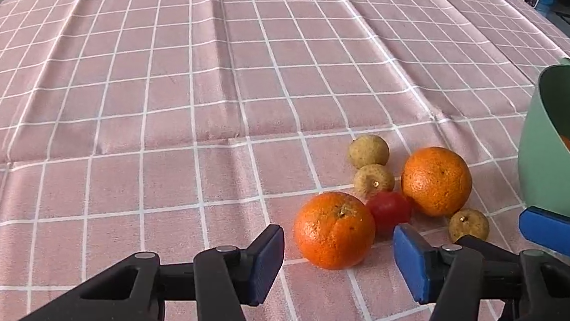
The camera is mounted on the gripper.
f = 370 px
In a photo editor, should I drag the orange at (x=335, y=228) left or right to bring it horizontally closer to the small brown round fruit at (x=468, y=221)?
a: right
b: left
=> a
If the image were mistakenly rotated a full 360 degrees, which side of centre would the small brown round fruit at (x=468, y=221) land on, left or right?
a: right
b: left
=> a
